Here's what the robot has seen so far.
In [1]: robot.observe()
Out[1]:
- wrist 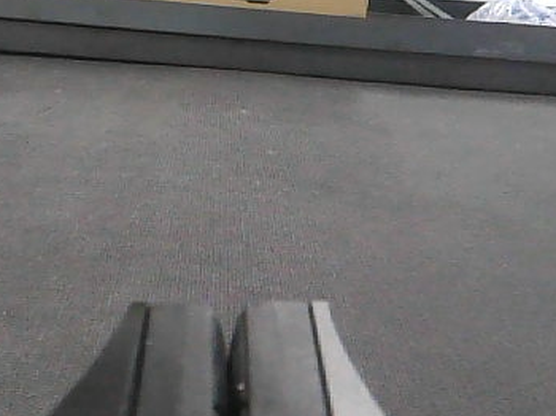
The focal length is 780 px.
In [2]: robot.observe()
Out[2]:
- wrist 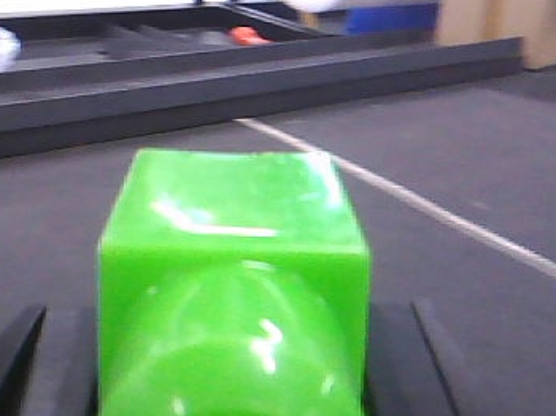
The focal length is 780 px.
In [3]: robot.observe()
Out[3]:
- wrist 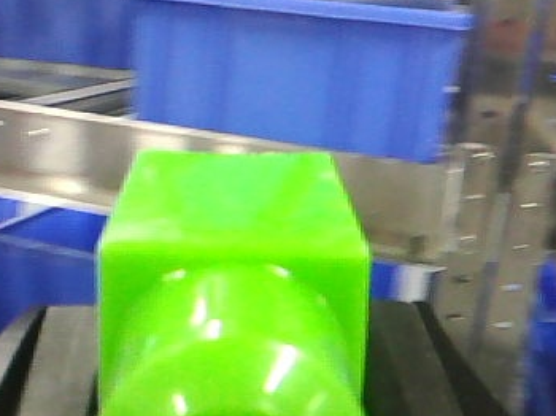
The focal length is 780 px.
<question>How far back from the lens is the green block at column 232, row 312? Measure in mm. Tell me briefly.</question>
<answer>About 88 millimetres from the camera.</answer>
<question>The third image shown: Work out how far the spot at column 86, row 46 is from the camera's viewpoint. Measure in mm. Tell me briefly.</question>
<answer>Looks like 1405 millimetres.</answer>
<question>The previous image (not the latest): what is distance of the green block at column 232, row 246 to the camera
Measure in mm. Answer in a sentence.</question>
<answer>That's 104 millimetres.</answer>
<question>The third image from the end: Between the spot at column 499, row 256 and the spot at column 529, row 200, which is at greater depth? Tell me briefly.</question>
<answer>The spot at column 529, row 200.</answer>
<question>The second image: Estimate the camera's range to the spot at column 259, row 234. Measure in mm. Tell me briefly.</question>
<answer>Depth: 107 millimetres.</answer>
